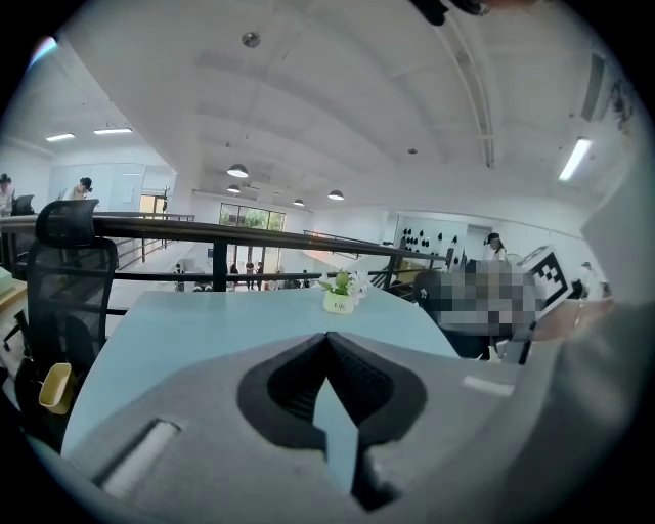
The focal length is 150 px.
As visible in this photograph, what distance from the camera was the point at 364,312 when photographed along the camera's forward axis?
616mm

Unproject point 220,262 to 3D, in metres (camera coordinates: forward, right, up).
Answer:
(0.591, -0.462, -0.019)

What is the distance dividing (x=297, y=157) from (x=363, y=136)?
84.81 inches

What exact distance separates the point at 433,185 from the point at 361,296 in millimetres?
5267

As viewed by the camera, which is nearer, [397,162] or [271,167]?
[397,162]

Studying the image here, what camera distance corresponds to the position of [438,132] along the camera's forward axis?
2484 mm

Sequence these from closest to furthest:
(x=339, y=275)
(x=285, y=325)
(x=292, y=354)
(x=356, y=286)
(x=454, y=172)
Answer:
1. (x=292, y=354)
2. (x=285, y=325)
3. (x=356, y=286)
4. (x=339, y=275)
5. (x=454, y=172)

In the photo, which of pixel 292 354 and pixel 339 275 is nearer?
pixel 292 354

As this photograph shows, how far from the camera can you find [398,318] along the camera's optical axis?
598mm

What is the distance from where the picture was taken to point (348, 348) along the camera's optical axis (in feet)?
0.269

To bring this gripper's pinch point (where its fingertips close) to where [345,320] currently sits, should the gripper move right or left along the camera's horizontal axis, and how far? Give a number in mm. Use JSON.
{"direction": "right", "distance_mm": 58}

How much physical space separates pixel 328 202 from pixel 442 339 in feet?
21.214

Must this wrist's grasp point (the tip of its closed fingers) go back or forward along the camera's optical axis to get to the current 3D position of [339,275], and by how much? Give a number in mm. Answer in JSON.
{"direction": "forward", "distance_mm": 452}

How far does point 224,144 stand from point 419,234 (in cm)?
719.6

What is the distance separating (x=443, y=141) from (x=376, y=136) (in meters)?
1.718

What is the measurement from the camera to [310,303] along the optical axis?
620mm

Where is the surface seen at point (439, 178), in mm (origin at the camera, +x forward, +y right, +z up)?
(3775, 3424, 2433)

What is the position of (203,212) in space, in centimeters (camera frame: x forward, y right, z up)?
(486.2, -477.3, 176.7)

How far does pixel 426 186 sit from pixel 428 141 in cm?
151.1

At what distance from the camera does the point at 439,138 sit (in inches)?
104.33

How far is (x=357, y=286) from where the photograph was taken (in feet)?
1.634

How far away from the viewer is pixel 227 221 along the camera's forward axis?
547.7 centimetres

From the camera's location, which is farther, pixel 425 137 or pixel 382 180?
pixel 382 180

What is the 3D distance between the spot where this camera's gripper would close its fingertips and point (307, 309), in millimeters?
486

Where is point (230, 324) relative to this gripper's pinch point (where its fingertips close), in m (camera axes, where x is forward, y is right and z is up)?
(0.274, -0.287, -0.141)

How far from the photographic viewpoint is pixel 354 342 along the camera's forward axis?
0.089m

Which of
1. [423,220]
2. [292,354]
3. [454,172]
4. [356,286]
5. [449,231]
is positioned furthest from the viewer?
[423,220]
